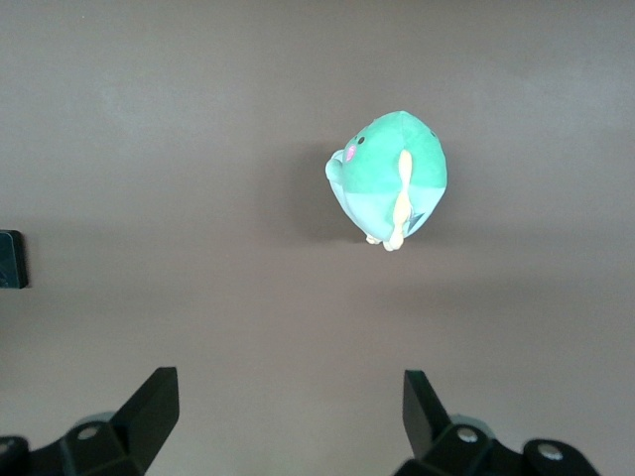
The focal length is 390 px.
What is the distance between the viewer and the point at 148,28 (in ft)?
1.59

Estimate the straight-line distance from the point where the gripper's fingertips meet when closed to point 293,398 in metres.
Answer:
0.47

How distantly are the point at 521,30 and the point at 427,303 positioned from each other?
1.256 ft

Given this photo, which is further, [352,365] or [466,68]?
[352,365]

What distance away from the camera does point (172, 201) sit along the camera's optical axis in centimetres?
53.3

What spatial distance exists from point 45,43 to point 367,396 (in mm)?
663

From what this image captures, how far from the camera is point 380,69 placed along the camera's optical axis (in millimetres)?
496

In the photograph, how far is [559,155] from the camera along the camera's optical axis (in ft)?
1.69

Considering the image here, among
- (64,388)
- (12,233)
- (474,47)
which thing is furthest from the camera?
(64,388)

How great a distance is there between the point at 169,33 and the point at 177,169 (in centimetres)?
17.2

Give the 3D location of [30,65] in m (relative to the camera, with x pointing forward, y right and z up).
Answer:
(0.496, -0.377, 0.226)

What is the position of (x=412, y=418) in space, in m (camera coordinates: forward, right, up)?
(0.136, 0.033, -0.064)

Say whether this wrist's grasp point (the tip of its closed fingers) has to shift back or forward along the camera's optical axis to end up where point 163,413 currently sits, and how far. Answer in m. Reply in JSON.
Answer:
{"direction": "back", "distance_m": 0.027}

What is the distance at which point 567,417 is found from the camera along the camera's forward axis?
0.60 meters

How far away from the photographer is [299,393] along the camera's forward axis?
1.947ft

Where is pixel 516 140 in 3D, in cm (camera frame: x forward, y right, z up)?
(51.3, 26.4, 13.4)

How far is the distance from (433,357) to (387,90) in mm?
391

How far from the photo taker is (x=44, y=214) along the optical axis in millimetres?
537

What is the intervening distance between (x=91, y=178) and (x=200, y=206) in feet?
0.51

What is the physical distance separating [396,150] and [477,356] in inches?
15.15

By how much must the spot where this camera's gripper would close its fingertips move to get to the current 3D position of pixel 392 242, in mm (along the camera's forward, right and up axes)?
(212, 82, 57)

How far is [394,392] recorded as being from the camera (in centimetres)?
59.2

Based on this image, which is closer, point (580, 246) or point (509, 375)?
point (580, 246)

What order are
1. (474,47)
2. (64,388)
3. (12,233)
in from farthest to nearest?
(64,388) > (12,233) > (474,47)

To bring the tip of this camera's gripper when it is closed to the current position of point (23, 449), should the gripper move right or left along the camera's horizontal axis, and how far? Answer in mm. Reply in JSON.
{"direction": "left", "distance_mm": 82}

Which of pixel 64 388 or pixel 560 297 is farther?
pixel 64 388

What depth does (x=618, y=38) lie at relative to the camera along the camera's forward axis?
48.6cm
